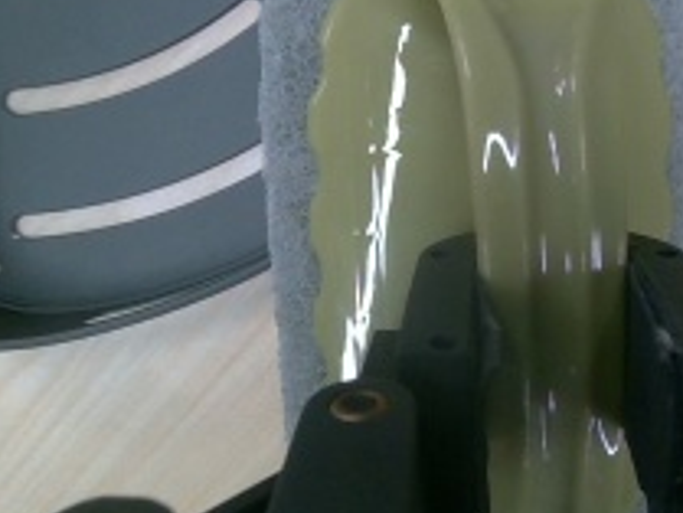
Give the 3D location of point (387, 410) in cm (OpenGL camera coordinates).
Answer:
(0.5, -1.5, -7.1)

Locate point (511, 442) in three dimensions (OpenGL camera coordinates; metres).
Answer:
(0.023, -0.026, -0.095)

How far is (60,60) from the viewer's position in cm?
24.6

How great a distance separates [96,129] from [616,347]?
202 mm

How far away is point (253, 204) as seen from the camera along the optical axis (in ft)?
0.816

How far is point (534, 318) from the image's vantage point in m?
0.092

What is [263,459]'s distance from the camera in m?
0.268

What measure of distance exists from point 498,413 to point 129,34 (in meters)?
0.195

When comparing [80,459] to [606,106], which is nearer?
[606,106]

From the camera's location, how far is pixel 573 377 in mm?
92

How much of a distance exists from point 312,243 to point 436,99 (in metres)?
0.035

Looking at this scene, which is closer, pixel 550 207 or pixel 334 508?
pixel 334 508

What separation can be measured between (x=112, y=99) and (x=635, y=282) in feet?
0.662

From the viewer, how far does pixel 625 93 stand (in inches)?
3.96

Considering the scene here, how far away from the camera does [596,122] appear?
91mm

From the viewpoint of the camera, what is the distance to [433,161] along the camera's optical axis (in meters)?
0.102

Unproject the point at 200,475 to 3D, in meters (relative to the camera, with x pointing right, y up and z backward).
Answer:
(-0.049, -0.079, -0.271)

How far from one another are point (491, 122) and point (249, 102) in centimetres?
16.4

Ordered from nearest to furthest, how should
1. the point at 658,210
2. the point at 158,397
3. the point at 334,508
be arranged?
the point at 334,508, the point at 658,210, the point at 158,397

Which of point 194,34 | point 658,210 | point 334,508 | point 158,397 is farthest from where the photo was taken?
point 158,397

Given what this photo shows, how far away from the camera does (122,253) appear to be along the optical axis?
256mm
